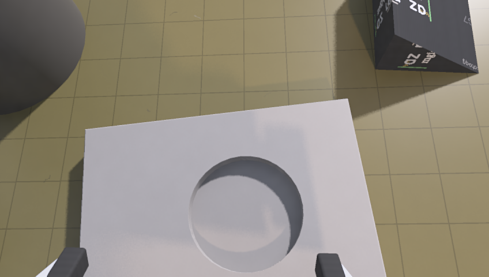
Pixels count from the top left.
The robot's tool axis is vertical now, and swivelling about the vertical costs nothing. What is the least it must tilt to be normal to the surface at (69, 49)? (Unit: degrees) Approximately 90 degrees
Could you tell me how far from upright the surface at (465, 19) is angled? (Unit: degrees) Approximately 59 degrees
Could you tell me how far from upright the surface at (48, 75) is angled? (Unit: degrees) Approximately 0 degrees
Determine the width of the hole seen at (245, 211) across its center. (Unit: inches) Approximately 1.8 inches
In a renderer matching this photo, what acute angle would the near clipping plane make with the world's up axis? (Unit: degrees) Approximately 70 degrees
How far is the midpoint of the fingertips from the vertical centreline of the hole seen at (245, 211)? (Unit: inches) Approximately 0.9 inches
